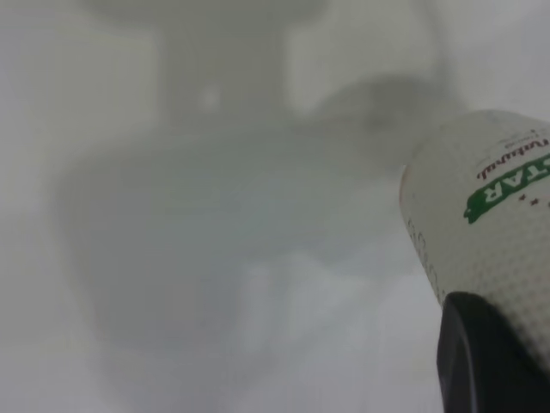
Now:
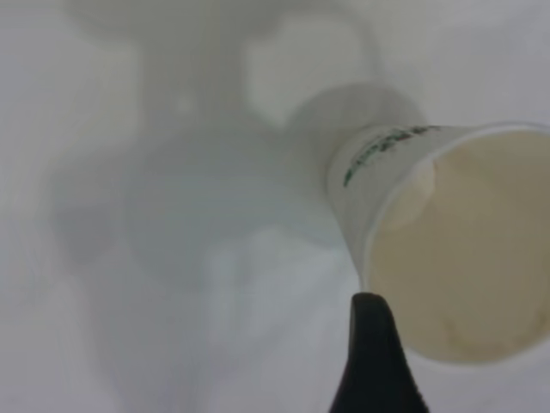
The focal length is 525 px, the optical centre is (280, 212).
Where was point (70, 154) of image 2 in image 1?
[74, 154]
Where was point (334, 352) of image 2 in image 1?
[380, 375]
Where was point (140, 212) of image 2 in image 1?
[157, 220]
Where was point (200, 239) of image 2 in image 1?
[227, 250]
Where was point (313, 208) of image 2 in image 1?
[358, 213]
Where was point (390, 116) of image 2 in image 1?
[452, 104]
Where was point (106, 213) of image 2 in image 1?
[117, 222]
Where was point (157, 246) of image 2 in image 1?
[177, 259]
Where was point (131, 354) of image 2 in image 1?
[149, 379]
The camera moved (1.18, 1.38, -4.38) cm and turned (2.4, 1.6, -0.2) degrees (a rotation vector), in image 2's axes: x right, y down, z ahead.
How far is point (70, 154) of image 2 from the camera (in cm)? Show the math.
Same point in image 1: (74, 154)
Lens distortion: small
Corrected for the turn = (74, 154) rotated by (-2.4, -1.6, 0.2) degrees = (58, 175)
Disparity in y = 175 - 154 = 21 px
Pixels from centre = 175 - 212 = -37 px
Depth = (focal length * move down - pixels from centre * move ahead) / disparity = (525 * 1.38 - (-37) * (-4.38)) / 21 = (724.5 - 162.06) / 21 = 562.44 / 21 = 26.8 cm
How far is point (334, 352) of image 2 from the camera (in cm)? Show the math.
Same point in image 1: (380, 375)
Lens distortion: small
Corrected for the turn = (380, 375) rotated by (-2.4, -1.6, 0.2) degrees = (366, 399)
Disparity in y = 399 - 352 = 47 px
Pixels from centre = 399 - 212 = 187 px
Depth = (focal length * move down - pixels from centre * move ahead) / disparity = (525 * 1.38 - 187 * (-4.38)) / 47 = (724.5 - (-819.06)) / 47 = 1543.56 / 47 = 32.8 cm
